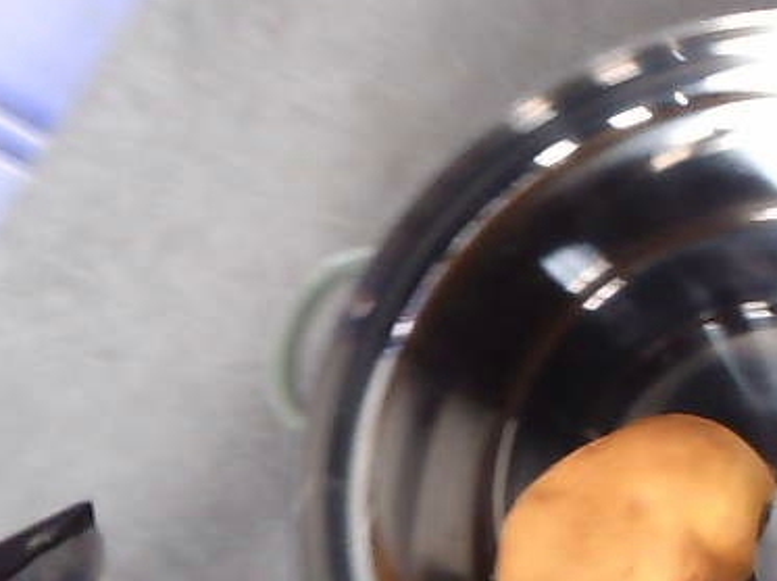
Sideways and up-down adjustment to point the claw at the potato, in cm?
right 5.5 centimetres and down 7.0 centimetres
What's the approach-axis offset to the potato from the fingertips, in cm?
about 10.5 centimetres
